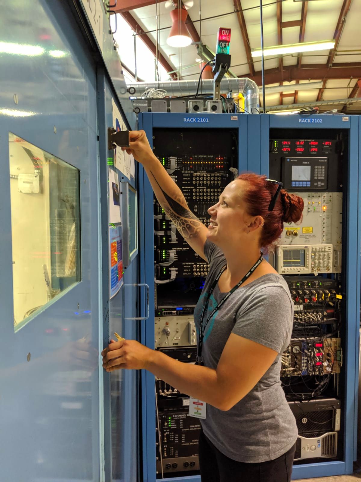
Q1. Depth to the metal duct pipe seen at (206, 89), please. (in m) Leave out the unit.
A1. 3.22

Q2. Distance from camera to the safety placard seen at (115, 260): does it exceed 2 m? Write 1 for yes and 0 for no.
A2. 0

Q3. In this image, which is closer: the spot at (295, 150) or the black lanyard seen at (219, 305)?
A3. black lanyard seen at (219, 305)

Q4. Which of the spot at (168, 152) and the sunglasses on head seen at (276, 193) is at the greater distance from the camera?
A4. spot at (168, 152)

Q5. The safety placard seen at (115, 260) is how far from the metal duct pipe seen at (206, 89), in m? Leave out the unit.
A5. 2.31

